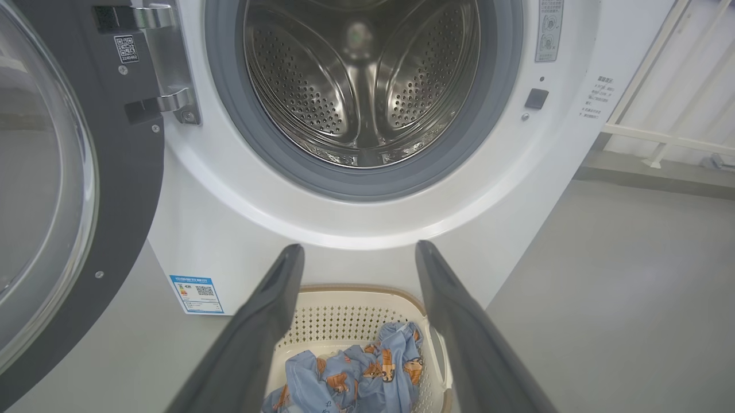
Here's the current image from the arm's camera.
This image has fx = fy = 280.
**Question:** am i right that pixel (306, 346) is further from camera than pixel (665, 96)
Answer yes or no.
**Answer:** no

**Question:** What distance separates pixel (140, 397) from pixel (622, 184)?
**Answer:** That's roughly 67.2 inches.

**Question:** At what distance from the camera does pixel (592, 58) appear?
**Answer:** Looks like 11.0 inches.

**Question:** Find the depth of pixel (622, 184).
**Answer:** It's roughly 47.7 inches from the lens.

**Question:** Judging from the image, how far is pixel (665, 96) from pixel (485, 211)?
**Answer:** Best guess: 50.4 inches.

